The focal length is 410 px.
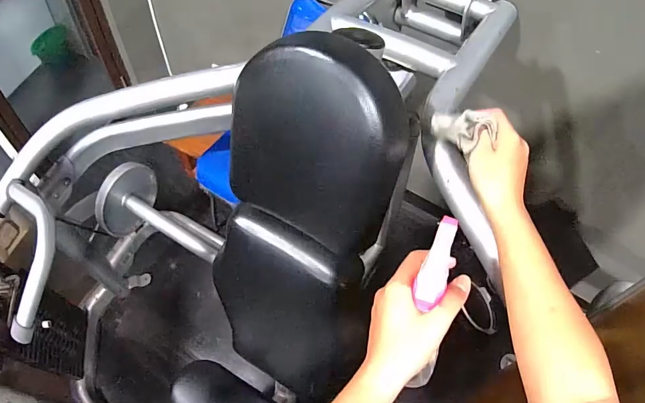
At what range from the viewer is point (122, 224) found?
52.17 inches

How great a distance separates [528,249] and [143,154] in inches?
82.00

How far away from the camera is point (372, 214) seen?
1.766 feet

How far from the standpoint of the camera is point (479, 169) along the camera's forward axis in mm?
436

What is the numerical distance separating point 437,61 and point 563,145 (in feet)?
2.133

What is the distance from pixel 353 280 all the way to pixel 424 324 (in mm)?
275

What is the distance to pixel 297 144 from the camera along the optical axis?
526mm

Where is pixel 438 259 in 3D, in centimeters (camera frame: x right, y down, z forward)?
(10.1, 5.0, 34.5)

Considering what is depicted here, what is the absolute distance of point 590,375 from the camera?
0.276 metres

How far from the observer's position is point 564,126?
981mm

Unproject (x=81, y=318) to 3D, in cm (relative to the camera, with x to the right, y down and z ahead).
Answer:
(-91.5, 39.2, 129.3)

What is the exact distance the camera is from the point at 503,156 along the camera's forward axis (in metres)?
0.425

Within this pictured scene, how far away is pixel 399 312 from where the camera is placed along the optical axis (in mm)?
356

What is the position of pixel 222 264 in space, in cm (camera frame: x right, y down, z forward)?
(-19.1, 11.6, 76.0)

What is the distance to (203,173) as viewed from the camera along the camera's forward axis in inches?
52.16
